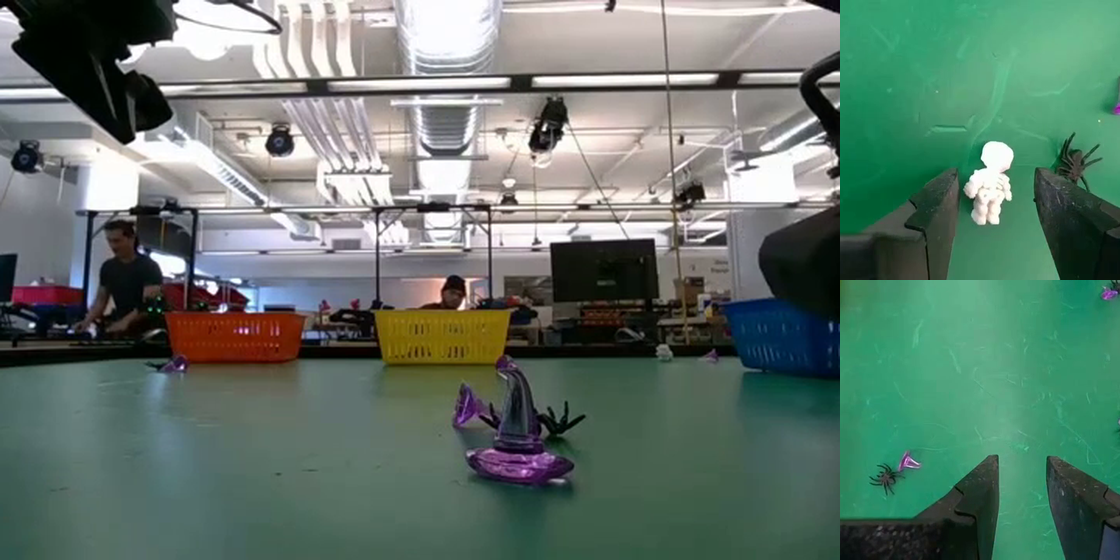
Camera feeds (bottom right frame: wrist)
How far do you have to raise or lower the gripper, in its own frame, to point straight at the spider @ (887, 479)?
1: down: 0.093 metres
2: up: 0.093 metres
1
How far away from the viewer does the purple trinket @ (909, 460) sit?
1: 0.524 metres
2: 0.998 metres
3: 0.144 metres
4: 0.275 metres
4
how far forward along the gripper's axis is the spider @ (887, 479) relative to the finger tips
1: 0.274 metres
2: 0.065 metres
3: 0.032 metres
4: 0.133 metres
4
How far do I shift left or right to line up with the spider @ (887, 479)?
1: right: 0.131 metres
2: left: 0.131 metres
2
